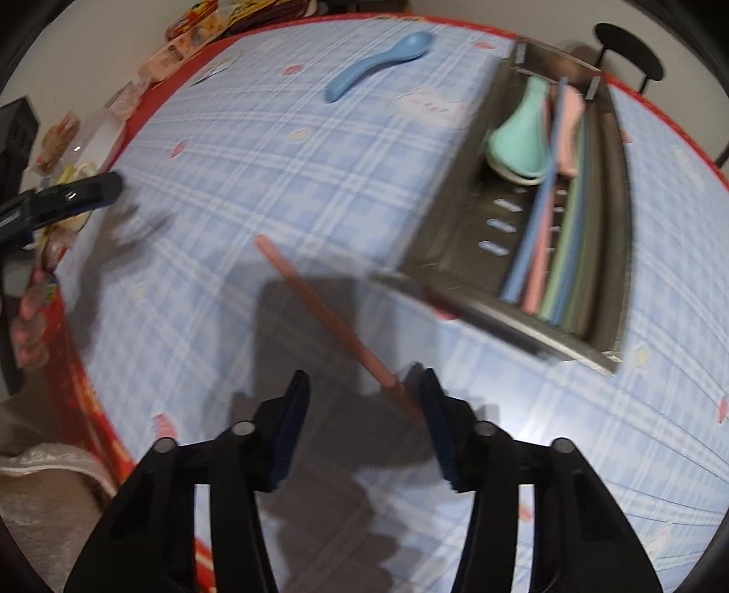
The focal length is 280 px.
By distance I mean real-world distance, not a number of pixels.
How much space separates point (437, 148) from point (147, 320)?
0.249m

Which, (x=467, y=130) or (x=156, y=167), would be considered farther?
(x=156, y=167)

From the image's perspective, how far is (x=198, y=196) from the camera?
196mm

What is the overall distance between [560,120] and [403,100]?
125mm

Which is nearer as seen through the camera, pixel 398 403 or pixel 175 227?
pixel 398 403

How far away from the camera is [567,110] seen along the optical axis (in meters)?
0.136

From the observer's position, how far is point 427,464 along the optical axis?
0.115 meters

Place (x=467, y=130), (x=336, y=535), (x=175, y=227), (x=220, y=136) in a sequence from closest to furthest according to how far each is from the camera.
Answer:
(x=336, y=535), (x=467, y=130), (x=175, y=227), (x=220, y=136)

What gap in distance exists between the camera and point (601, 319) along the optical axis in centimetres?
9.3

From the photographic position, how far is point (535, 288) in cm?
12.1

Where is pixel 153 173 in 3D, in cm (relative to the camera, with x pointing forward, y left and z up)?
(23.5, 24.7, 15.3)

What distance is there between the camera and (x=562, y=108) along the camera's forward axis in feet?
0.442

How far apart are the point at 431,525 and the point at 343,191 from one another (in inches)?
7.71

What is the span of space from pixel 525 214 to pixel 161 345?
0.840ft

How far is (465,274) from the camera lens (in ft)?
0.445

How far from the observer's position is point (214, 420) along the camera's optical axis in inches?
5.60

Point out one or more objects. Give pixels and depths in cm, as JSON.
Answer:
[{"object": "mint-green spoon", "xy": [520, 141], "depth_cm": 12.6}, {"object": "pink chopstick", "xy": [318, 300], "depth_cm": 14.8}, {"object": "metal utensil tray", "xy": [449, 214], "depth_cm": 10.2}]

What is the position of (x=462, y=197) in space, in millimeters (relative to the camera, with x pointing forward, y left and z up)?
(104, -41, 43)
